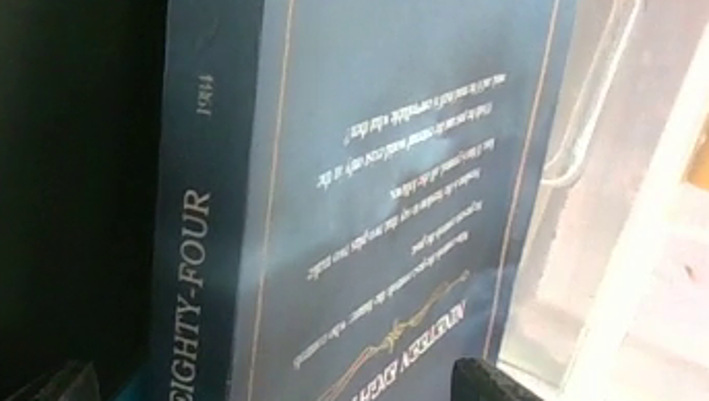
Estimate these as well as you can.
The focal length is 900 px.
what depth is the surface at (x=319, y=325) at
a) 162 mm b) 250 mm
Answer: a) 162 mm
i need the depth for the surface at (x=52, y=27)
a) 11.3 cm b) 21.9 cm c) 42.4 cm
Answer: a) 11.3 cm
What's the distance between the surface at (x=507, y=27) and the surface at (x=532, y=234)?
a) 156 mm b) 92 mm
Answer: a) 156 mm
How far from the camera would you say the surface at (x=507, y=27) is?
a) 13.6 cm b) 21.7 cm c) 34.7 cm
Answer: b) 21.7 cm
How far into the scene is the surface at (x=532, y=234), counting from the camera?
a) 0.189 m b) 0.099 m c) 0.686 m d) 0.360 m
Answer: d) 0.360 m
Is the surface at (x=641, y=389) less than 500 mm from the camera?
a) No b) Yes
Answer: b) Yes
